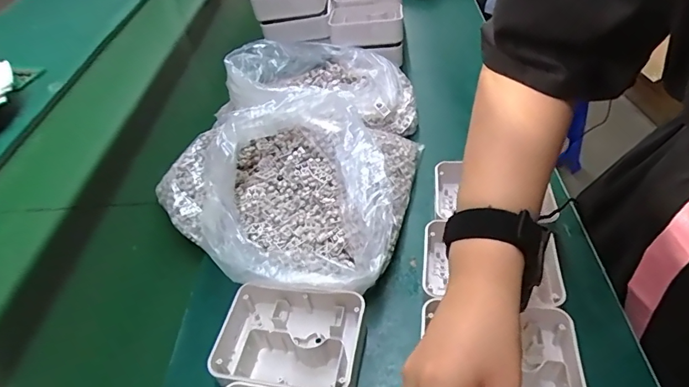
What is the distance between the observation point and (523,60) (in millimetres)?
304

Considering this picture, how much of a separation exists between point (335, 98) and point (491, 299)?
34.0cm

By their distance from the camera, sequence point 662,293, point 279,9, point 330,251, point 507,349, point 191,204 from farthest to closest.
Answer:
point 279,9 → point 191,204 → point 330,251 → point 662,293 → point 507,349

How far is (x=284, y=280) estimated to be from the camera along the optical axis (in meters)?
0.419

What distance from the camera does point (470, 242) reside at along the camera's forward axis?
0.287 meters

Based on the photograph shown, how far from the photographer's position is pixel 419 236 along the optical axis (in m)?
0.510

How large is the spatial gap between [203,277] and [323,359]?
0.571 feet

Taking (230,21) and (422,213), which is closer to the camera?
(422,213)

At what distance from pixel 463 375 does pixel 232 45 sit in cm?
107.2

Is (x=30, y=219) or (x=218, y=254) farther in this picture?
(x=30, y=219)

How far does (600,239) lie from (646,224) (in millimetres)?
87

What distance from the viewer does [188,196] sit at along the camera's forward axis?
53.6 centimetres

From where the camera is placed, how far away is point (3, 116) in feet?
2.415

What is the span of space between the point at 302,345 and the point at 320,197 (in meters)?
0.175

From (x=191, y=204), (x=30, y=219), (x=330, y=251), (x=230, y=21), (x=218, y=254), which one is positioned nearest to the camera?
(x=218, y=254)

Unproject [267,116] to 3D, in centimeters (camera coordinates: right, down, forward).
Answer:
(-9.2, -9.2, 52.6)

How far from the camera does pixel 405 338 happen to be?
1.407 feet

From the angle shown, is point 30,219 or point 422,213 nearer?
point 422,213

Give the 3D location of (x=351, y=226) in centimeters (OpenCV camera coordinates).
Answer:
(0.8, 3.6, 48.0)

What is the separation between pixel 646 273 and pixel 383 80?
0.405 metres

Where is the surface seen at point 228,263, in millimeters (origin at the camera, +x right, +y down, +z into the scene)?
(-110, 67, 421)

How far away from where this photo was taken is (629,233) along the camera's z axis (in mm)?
401

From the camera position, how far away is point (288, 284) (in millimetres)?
416
